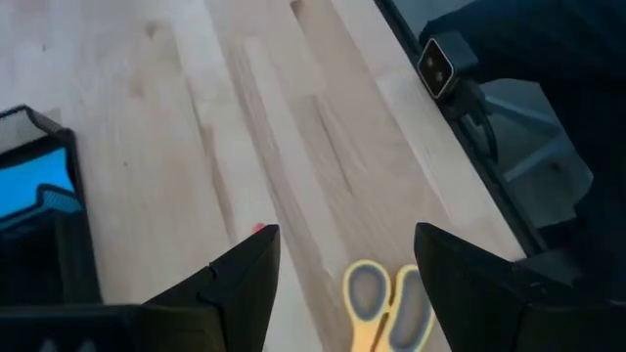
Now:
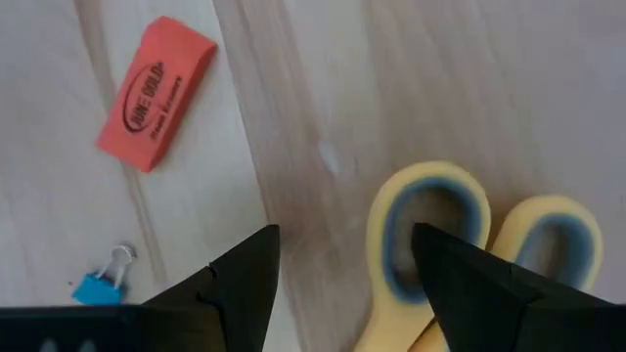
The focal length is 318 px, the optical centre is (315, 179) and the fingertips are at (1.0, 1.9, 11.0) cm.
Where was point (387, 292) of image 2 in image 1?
[357, 319]
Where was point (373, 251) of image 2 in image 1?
[347, 301]
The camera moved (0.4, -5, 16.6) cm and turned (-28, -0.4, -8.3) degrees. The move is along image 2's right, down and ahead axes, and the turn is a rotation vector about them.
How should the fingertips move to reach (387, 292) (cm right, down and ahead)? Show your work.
In image 1: (357, 319)
Lens distortion: small
Without the rotation = (357, 319) rotated by (28, 0.4, 8.3) degrees = (348, 160)
Shift in y = 160 − 292 = -132 px
Pixels from centre = 160 − 179 = -19 px
Depth = (focal length × move down − pixels from centre × move ahead) ÷ shift = (318 × (-5) − (-19) × 16.6) ÷ (-132) = (-1590 − (-315.4)) ÷ (-132) = -1274.6 ÷ (-132) = 9.7 cm
Right of the camera = (x − centre x) × depth ÷ focal length = (387 − 315) × 9.7 ÷ 318 = 2.2 cm
Down from the camera = (y − centre y) × depth ÷ focal length = (292 − 179) × 9.7 ÷ 318 = 3.4 cm
Offset = (right, down, depth) − fingertips = (2.2, 3.4, 9.7) − (1.0, 1.9, 11.0) = (1.2, 1.5, -1.3) cm
Would the fingertips close on that exact spot? maybe
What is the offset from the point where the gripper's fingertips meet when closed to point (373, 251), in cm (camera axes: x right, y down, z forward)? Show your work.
In image 1: (347, 301)
Lens distortion: small
Without the rotation = (347, 301) rotated by (28, 0.4, 8.3) degrees = (341, 144)
Shift in y = 144 − 251 = -107 px
Pixels from centre = 144 − 179 = -35 px
Depth = (focal length × move down − pixels from centre × move ahead) ÷ shift = (318 × (-5) − (-35) × 16.6) ÷ (-107) = (-1590 − (-581)) ÷ (-107) = -1009 ÷ (-107) = 9.4 cm
Right of the camera = (x − centre x) × depth ÷ focal length = (373 − 315) × 9.4 ÷ 318 = 1.7 cm
Down from the camera = (y − centre y) × depth ÷ focal length = (251 − 179) × 9.4 ÷ 318 = 2.1 cm
Offset = (right, down, depth) − fingertips = (1.7, 2.1, 9.4) − (1.0, 1.9, 11.0) = (0.7, 0.2, -1.6) cm
Would the fingertips close on that exact spot? yes
